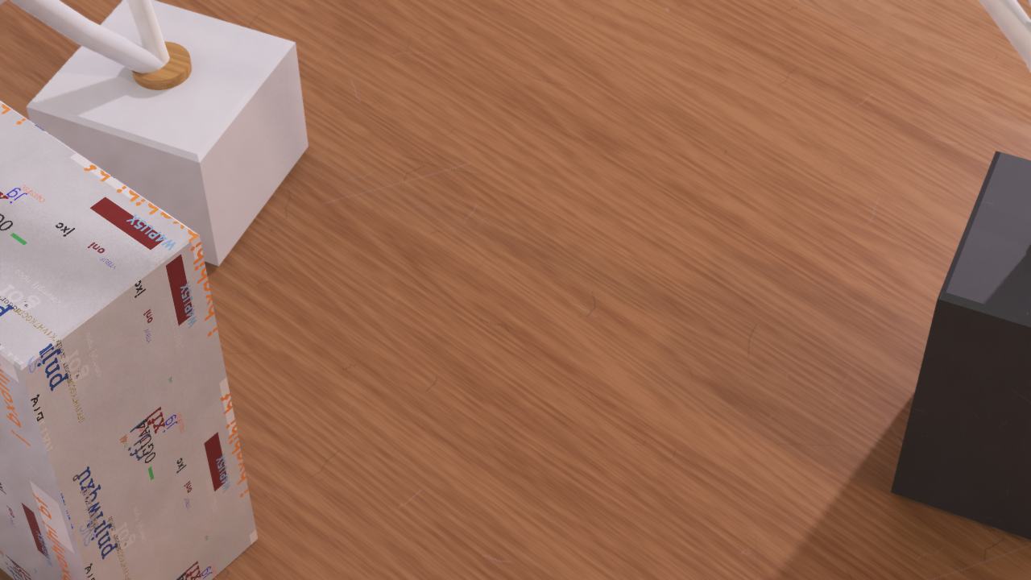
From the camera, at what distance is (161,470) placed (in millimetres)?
615

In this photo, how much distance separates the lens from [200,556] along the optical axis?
66.2cm

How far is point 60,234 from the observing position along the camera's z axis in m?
0.568

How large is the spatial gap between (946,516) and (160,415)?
0.959 ft

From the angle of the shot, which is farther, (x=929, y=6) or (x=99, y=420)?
(x=929, y=6)

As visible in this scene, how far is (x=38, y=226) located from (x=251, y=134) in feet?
0.680

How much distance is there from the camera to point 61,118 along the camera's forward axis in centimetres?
75.1

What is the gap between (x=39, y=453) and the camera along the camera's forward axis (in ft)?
1.862

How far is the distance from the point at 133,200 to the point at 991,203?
28.9 cm

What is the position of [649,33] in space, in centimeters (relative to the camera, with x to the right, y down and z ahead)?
(6.3, -12.0, 87.7)

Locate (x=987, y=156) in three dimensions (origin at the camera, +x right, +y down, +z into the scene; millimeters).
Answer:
(207, -58, 821)

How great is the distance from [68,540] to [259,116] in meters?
0.231

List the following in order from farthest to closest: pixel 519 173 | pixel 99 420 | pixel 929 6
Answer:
pixel 929 6
pixel 519 173
pixel 99 420

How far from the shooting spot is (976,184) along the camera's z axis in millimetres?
809

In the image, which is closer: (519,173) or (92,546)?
(92,546)

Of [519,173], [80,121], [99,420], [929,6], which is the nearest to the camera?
[99,420]

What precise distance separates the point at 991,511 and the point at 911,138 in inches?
8.20

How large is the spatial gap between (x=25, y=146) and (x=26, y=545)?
0.141 meters

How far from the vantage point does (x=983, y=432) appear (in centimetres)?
65.4

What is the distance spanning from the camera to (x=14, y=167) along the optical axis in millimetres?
587

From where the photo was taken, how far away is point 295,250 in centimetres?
78.6

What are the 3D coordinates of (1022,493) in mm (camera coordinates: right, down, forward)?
(181, 72, 668)
